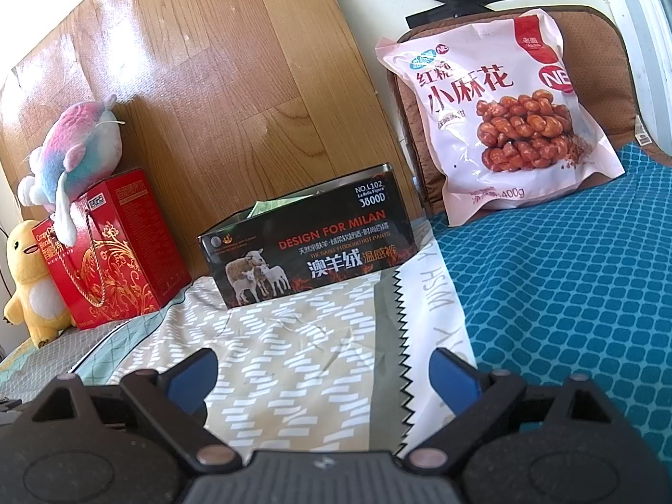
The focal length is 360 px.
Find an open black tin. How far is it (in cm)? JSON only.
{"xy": [312, 238], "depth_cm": 32.6}
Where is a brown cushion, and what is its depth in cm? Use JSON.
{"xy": [591, 45], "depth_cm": 31.0}
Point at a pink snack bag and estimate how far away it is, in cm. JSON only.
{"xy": [499, 117], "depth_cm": 29.8}
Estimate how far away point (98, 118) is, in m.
0.401
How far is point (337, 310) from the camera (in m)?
0.281
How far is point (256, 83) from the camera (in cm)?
41.5
